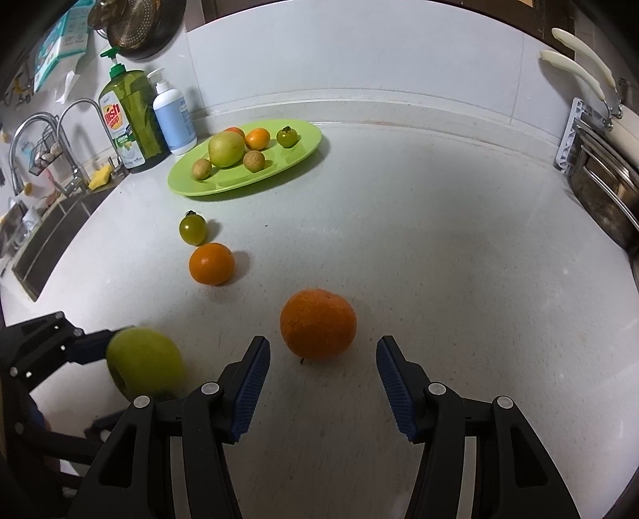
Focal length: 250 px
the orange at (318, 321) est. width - 4 cm
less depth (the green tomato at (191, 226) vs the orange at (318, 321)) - the orange
